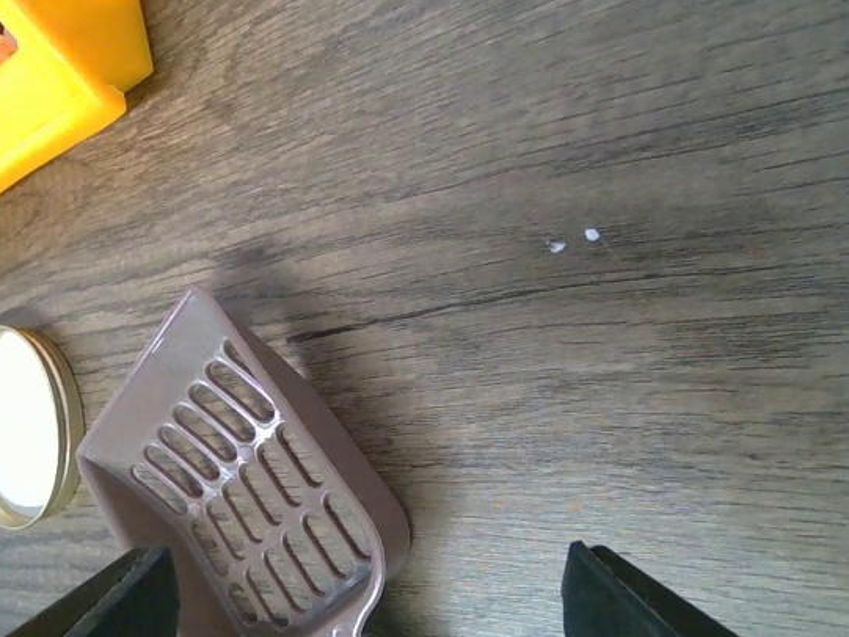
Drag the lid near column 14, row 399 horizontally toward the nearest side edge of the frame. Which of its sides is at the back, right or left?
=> right
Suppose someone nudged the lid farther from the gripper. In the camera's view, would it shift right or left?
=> left
